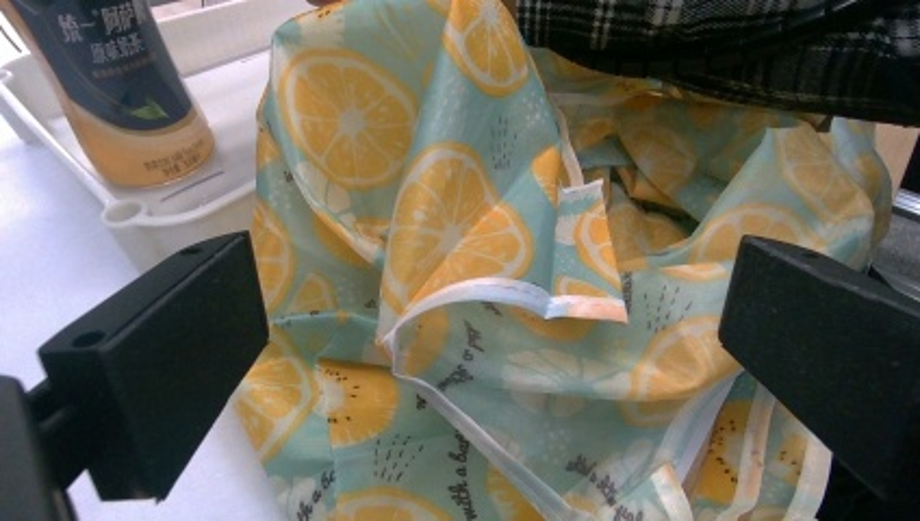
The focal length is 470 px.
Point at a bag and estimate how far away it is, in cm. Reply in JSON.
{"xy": [435, 218], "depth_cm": 13.0}
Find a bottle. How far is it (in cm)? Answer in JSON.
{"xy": [118, 98], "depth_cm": 21.5}
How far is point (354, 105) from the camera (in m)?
0.151
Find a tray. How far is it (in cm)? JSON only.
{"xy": [174, 200], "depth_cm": 24.4}
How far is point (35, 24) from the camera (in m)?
0.193
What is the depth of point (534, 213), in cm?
14.1
